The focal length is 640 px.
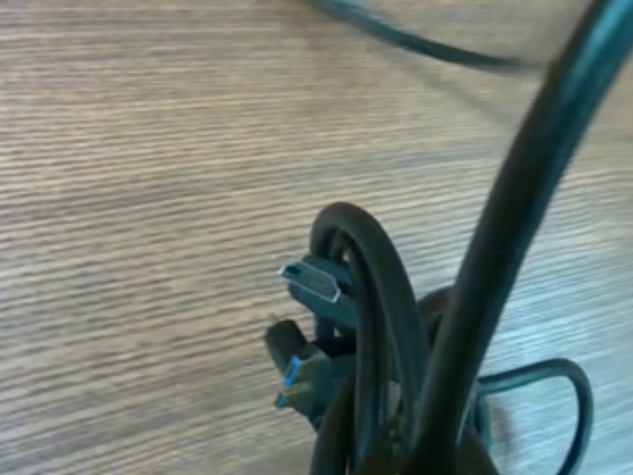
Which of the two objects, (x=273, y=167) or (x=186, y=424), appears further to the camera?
(x=273, y=167)

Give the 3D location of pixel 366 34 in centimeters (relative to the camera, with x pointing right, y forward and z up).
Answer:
(2.0, 25.4, 8.1)

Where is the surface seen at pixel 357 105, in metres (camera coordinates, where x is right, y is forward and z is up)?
(0.016, 0.246, 0.050)

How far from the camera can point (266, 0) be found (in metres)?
0.244

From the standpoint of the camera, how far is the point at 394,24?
10.22 inches

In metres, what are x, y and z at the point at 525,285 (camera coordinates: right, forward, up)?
(0.085, 0.252, -0.020)

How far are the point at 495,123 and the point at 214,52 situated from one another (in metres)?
0.116

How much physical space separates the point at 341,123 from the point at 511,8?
0.108 meters

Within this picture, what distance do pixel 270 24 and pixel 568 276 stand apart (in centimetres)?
15.7

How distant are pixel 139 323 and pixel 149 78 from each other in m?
0.081

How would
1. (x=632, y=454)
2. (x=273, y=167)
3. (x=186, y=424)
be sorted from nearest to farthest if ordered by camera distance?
(x=186, y=424), (x=273, y=167), (x=632, y=454)

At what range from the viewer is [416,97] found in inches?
10.04

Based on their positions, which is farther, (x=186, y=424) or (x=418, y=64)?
(x=418, y=64)

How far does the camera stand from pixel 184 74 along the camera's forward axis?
0.749ft

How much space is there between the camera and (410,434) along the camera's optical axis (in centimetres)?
8.3

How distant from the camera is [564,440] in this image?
0.242 meters

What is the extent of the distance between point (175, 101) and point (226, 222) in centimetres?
4.4

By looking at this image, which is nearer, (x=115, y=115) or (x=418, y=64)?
(x=115, y=115)

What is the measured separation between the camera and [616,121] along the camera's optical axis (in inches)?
11.34

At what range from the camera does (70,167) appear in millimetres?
211

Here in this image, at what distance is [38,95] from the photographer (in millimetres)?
213

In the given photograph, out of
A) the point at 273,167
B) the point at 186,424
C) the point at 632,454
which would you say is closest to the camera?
the point at 186,424

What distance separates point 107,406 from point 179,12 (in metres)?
0.132
